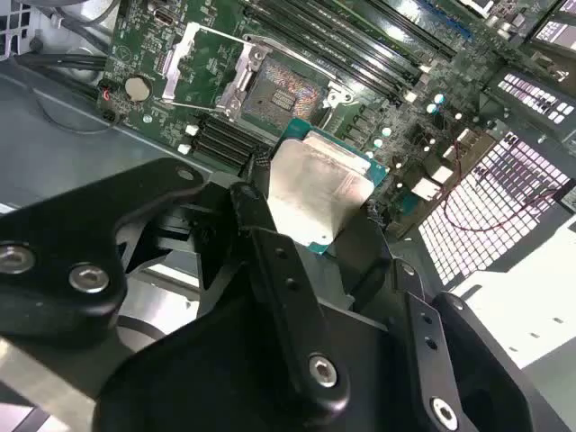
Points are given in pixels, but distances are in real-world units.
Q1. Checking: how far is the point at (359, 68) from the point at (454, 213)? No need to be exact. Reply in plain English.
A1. The actual distance between the point at (359, 68) and the point at (454, 213) is close to 14 centimetres.

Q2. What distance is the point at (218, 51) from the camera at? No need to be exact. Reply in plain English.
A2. The depth of the point at (218, 51) is 28 centimetres.

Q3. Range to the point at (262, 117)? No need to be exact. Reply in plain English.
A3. The depth at the point at (262, 117) is 31 centimetres.

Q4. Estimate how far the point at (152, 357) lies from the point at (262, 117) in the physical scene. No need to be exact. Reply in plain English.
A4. The distance from the point at (262, 117) to the point at (152, 357) is 27 centimetres.

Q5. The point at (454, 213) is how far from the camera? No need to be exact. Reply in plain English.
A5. The picture puts the point at (454, 213) at a depth of 30 centimetres.

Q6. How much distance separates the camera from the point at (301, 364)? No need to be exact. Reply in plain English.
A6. The picture puts the point at (301, 364) at a depth of 6 centimetres.

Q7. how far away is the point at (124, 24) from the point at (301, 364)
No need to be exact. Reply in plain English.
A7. Taking depth into account, the point at (301, 364) and the point at (124, 24) are 30 centimetres apart.

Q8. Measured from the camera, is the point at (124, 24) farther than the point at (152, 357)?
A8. Yes.

